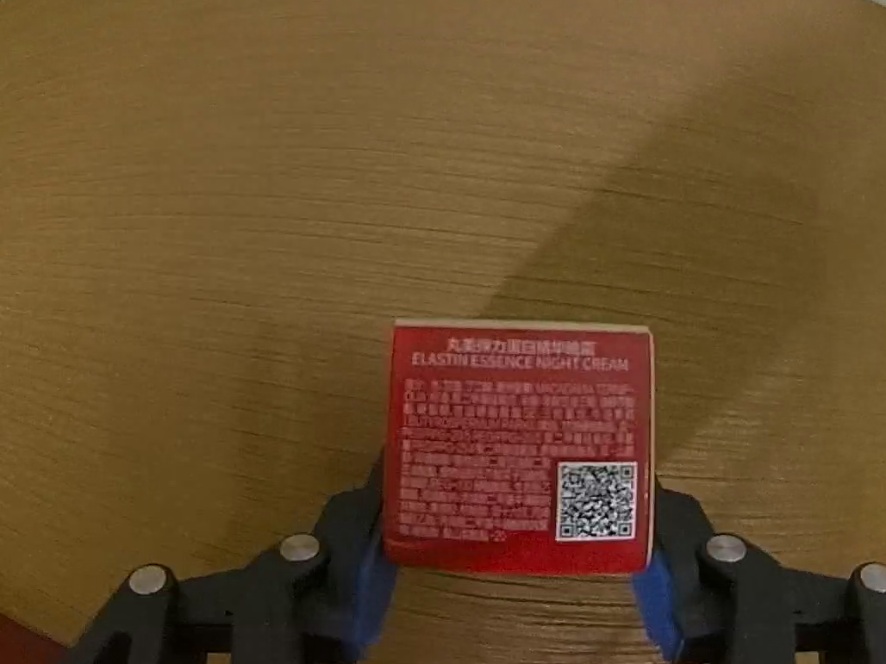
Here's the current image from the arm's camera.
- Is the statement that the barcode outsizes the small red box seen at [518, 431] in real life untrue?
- Yes
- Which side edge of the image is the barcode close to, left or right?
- Right
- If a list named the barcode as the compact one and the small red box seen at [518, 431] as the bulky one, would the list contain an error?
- No
